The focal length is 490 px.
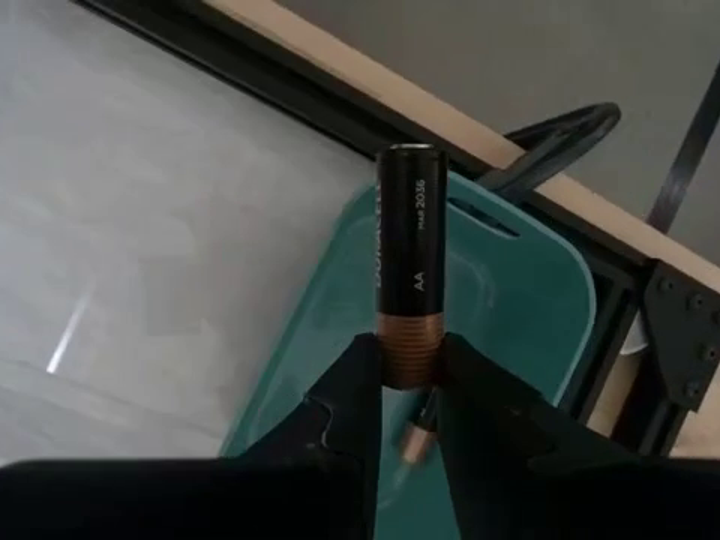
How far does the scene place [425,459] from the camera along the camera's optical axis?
230 mm

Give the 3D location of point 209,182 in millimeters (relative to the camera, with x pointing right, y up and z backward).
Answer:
(-66, 38, -214)

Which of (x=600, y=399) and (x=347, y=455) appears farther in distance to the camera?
(x=600, y=399)

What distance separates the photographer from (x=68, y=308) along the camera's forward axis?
204mm

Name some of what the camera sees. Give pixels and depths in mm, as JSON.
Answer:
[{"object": "battery", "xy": [410, 246], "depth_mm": 99}, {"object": "teal tray", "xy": [497, 330], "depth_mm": 235}]

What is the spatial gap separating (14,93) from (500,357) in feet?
0.775

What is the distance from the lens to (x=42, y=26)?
195mm

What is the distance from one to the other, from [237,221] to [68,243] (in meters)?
0.070

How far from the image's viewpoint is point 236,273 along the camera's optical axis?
0.219 metres

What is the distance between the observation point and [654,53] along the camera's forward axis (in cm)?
92.1

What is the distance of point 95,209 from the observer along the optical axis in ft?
0.670

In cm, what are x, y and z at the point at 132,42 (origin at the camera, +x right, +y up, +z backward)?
(-9.5, 9.5, -20.3)

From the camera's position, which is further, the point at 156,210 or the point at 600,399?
the point at 600,399

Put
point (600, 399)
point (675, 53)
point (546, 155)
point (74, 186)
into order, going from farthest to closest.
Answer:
point (675, 53) > point (600, 399) > point (546, 155) > point (74, 186)

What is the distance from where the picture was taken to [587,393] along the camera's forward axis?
0.244 m

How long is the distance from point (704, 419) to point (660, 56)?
897 mm

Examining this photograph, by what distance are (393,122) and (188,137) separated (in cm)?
9.0

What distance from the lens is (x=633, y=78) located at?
35.83 inches
